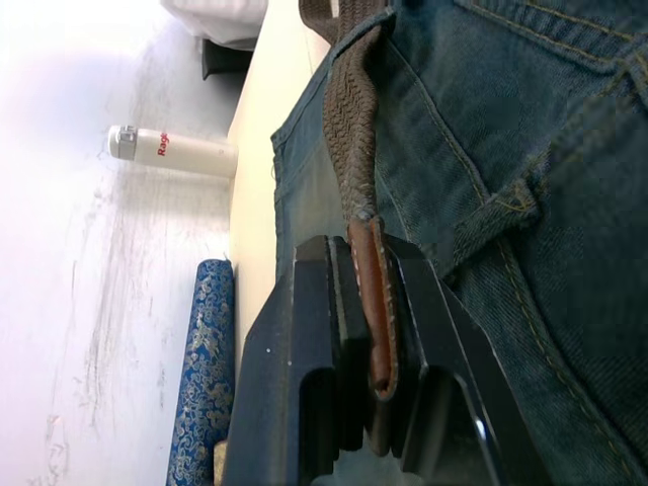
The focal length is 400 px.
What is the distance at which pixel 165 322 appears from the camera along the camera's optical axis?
60.7 centimetres

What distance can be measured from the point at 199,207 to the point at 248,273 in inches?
9.19

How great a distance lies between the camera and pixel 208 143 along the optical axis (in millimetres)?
709

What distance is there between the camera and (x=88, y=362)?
546 millimetres

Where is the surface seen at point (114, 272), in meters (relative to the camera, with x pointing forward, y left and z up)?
(0.621, 0.327, -0.047)

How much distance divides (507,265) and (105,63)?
943 mm

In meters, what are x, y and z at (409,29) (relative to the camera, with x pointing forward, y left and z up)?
(0.218, -0.048, 0.118)

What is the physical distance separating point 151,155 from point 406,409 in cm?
71.3

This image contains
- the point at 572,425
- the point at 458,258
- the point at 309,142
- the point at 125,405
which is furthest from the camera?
the point at 125,405

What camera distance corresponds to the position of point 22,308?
556 mm

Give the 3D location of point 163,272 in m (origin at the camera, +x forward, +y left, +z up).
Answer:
(0.645, 0.259, -0.048)

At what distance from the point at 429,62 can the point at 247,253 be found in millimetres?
427

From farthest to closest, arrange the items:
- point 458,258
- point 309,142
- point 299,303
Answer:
point 309,142
point 458,258
point 299,303

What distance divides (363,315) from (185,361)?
21.39 inches

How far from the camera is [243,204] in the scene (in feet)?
2.081

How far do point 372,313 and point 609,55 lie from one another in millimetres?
103

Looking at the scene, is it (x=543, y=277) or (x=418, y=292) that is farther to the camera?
(x=543, y=277)

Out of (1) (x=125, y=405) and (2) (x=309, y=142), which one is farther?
(1) (x=125, y=405)

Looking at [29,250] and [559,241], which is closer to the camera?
[559,241]

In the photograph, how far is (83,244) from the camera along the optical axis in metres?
0.627

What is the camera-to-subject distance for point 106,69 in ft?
2.661

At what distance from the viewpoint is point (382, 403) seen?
0.061 metres

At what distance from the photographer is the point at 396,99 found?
8.57 inches
